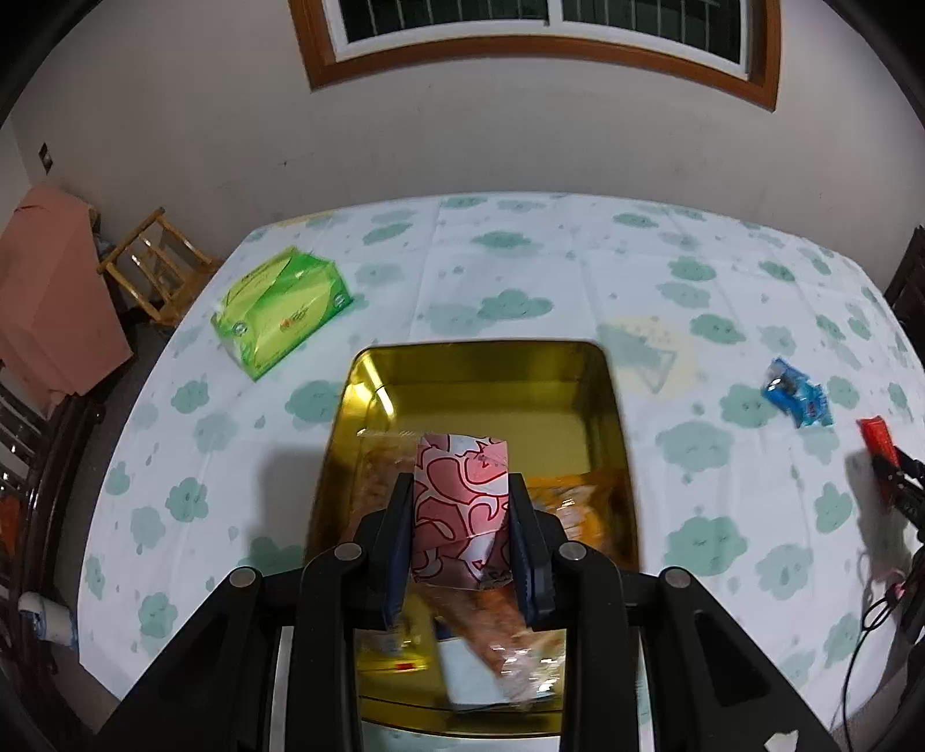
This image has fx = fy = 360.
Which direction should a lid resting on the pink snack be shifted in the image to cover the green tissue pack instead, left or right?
Left.
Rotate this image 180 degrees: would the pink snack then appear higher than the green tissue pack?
Yes.
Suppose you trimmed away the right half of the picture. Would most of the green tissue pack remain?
Yes.
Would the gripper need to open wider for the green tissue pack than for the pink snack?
Yes.
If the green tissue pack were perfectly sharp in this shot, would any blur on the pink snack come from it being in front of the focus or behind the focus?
In front of the focus.
